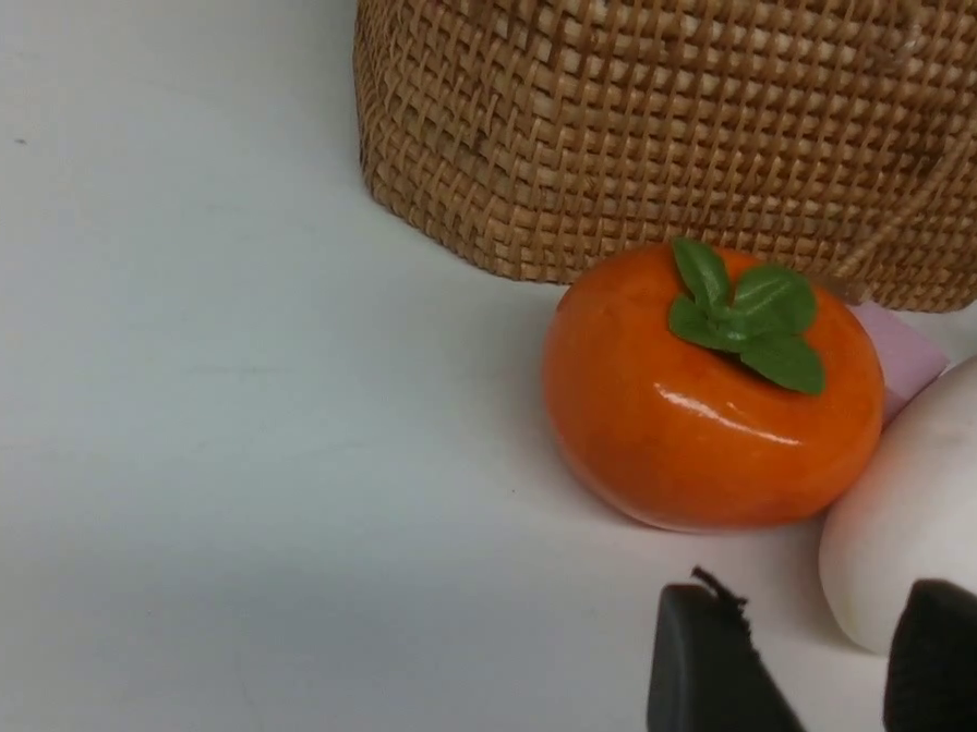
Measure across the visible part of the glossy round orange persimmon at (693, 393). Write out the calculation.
Real span ≈ 8.1 cm
Edge pixels: (544, 353), (876, 444)
Span in the image = √((876 - 544)² + (444 - 353)²) = 344 px
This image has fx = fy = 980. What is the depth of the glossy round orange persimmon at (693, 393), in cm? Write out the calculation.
Distance from the camera = focal length · real span / span in the image = 980 · 8.1 / 344 = 23.1 cm
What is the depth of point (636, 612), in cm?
24.3
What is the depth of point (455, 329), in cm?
30.5
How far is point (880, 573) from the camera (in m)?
0.227
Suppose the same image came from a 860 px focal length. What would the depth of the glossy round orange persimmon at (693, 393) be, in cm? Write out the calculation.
Distance from the camera = focal length · real span / span in the image = 860 · 8.1 / 344 = 20.2 cm
